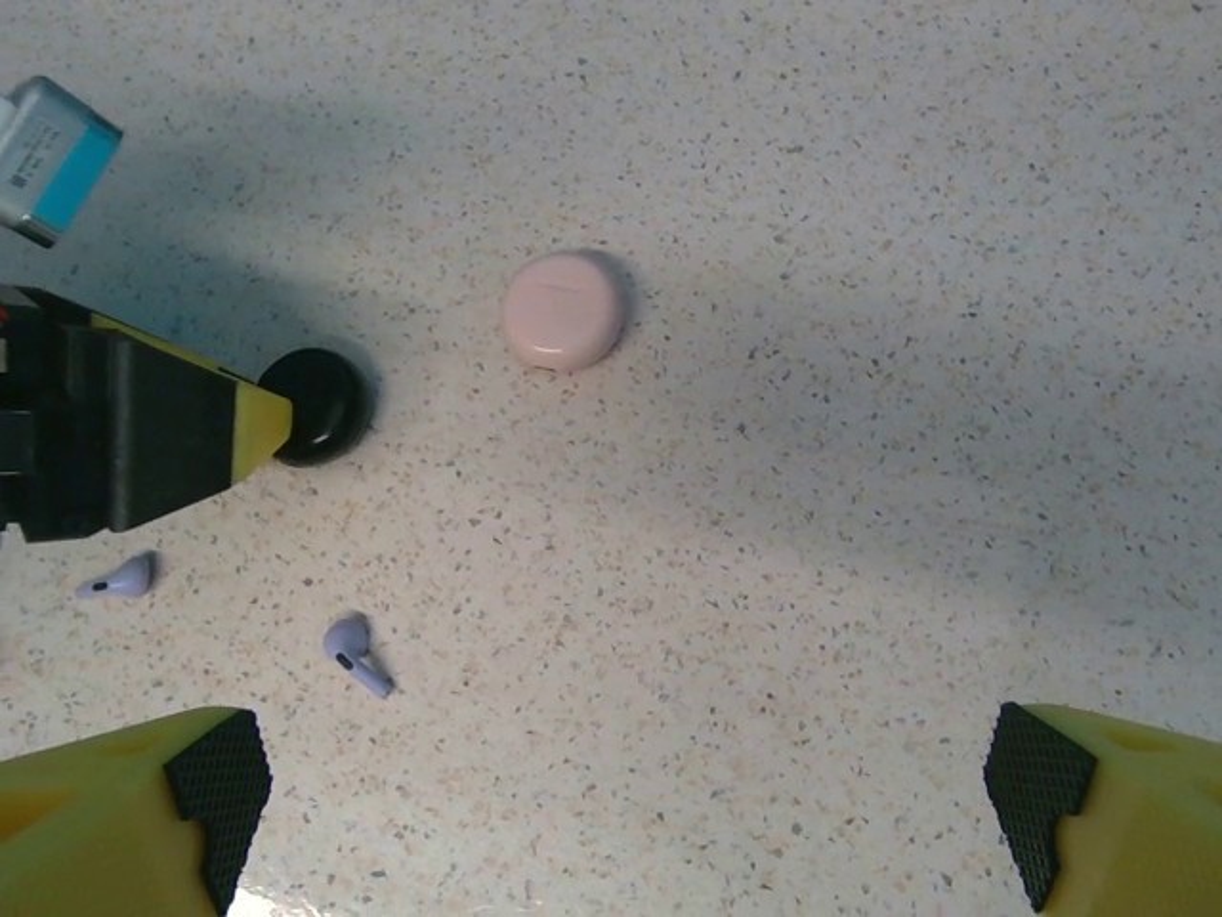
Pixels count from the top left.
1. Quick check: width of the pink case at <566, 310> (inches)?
Approx. 1.9in
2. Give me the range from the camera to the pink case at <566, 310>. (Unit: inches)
Approx. 11.5in
